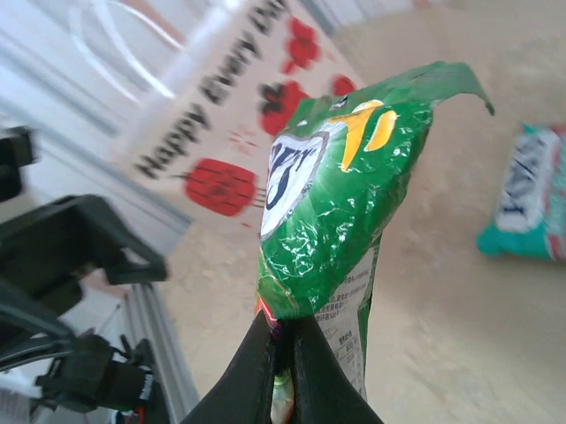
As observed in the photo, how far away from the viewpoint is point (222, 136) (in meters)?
0.272

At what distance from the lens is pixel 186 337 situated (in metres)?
0.551

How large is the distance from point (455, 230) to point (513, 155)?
83mm

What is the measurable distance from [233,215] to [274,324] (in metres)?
0.230

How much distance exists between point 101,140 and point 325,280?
748 millimetres

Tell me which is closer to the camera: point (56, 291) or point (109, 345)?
point (56, 291)

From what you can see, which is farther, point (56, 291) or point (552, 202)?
point (552, 202)

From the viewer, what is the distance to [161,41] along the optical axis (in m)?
0.700

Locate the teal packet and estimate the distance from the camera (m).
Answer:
(531,194), 0.274 m

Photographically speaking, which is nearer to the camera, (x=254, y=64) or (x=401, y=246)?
(x=254, y=64)

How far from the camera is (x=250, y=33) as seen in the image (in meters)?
0.266

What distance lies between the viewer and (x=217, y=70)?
25.5 centimetres

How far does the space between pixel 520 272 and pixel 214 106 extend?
275 millimetres

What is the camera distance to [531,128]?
0.310 metres

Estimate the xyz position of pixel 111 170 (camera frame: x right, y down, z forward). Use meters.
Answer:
(-0.355, -0.082, 0.728)

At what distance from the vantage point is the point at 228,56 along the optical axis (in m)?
0.258

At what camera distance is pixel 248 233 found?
1.044 feet

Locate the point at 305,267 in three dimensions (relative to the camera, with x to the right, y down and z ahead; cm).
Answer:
(0.5, 1.2, 7.5)
